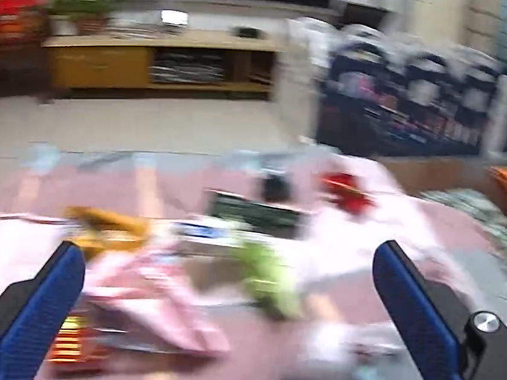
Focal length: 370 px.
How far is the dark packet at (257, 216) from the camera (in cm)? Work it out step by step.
Actual span ≈ 12.7 cm
Edge pixels: (208, 204), (300, 227)
Span in pixels = √((300 - 208)² + (227 - 204)²) = 95 px
Depth = focal length × actual span / span in pixels = 370 × 12.7 / 95 = 49.5 cm
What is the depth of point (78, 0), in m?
2.111
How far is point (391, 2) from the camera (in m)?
2.706
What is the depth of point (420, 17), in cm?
238.2
